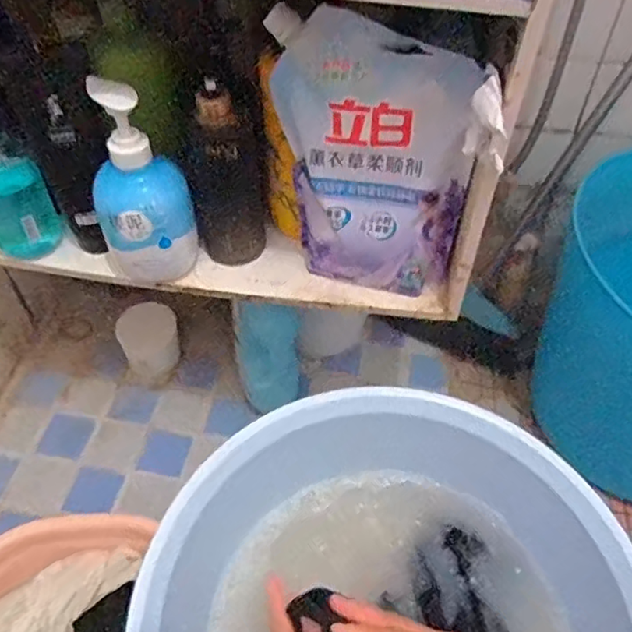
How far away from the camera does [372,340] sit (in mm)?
1009

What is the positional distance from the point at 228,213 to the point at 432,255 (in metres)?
0.219

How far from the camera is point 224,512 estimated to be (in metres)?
0.644

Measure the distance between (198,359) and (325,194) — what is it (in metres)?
0.473

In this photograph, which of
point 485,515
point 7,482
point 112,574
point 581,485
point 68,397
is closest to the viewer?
point 581,485

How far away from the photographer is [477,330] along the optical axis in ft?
3.141

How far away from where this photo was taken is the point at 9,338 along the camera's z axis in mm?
884

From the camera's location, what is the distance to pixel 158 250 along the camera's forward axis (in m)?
0.563

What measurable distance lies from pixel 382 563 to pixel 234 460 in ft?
0.577

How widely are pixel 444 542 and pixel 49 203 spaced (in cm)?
53.0

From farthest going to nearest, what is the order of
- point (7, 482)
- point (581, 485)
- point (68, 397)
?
point (68, 397) → point (7, 482) → point (581, 485)

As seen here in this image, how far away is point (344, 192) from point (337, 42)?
12.5cm

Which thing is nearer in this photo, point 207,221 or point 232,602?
point 232,602

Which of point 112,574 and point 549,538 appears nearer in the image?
point 549,538

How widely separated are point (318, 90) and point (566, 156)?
54.2cm

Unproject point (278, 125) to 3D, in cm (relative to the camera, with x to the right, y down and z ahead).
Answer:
(-3.4, -17.6, 53.5)

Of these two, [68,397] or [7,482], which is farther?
[68,397]

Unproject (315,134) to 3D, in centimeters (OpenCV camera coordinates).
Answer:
(0.0, -16.0, 51.1)

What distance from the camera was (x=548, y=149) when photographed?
874 millimetres

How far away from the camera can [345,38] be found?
1.517ft

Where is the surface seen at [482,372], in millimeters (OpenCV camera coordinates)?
(282, 95, 965)

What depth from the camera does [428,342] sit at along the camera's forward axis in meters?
1.003

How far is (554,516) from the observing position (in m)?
0.512
